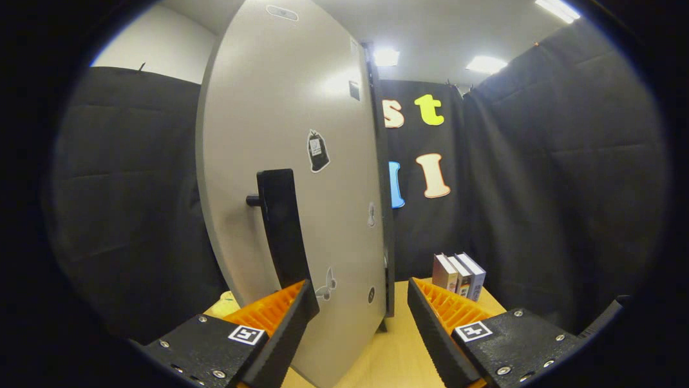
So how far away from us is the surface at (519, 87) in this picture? Approximately 62.2 cm
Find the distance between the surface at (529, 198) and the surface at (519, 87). Approximately 63.9 cm
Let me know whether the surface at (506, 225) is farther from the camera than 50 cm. Yes
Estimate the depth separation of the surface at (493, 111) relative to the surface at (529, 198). Approximately 22.7 cm
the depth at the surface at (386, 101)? Approximately 127.6 cm
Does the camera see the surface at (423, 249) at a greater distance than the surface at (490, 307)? Yes
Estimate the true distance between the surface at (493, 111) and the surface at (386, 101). Approximately 71.0 cm
